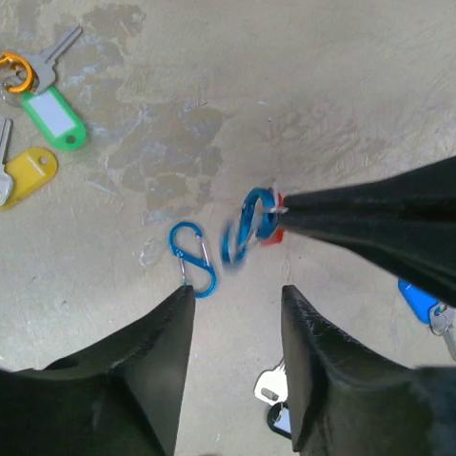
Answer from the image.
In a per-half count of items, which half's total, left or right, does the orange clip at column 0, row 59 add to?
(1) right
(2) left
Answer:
2
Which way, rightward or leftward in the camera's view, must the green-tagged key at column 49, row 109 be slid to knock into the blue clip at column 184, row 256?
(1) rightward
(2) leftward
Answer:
1
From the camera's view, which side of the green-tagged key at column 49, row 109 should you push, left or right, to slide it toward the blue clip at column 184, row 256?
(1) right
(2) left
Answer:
2
